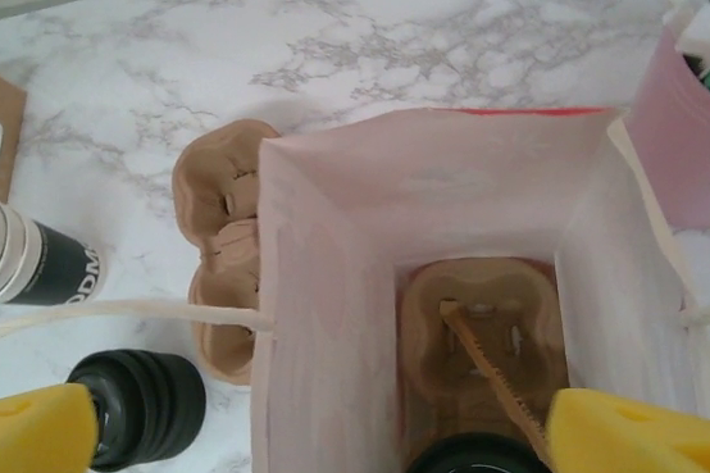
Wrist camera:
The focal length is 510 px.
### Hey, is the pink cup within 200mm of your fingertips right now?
No

